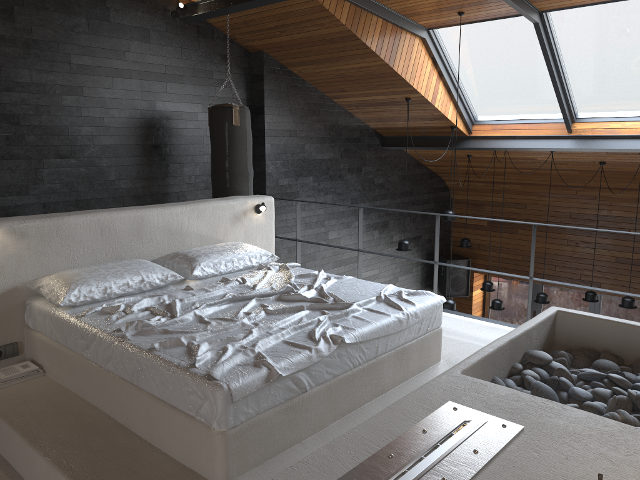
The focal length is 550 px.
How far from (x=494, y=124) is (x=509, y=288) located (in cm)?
395

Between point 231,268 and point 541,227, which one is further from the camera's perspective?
point 541,227

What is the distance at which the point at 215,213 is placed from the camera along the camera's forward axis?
4528 millimetres

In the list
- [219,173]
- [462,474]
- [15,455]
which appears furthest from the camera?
[219,173]

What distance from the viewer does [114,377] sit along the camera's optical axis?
9.10 ft

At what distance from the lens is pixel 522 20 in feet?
19.2

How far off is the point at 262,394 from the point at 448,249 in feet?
27.6

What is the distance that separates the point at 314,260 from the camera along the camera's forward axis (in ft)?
24.8

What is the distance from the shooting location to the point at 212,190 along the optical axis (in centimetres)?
569

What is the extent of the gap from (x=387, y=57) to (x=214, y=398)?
4.68 metres

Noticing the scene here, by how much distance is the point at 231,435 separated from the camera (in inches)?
89.1

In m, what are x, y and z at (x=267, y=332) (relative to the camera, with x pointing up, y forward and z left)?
(-0.48, 2.83, 0.27)

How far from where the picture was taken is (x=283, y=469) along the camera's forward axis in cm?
238

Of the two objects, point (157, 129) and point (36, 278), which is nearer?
point (36, 278)

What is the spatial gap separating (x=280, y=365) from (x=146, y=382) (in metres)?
0.66

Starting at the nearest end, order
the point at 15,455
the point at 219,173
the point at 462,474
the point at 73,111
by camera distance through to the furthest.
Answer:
the point at 462,474, the point at 15,455, the point at 73,111, the point at 219,173

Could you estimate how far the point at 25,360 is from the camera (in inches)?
139

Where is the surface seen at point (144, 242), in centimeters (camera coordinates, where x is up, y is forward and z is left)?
(-3, 407, 129)

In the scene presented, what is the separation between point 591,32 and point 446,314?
3246 mm

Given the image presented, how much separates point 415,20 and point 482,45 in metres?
0.86

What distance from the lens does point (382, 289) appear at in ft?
11.6

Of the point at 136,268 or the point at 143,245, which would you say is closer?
the point at 136,268

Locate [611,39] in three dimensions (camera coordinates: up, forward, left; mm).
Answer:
(2015, 5589, -2940)
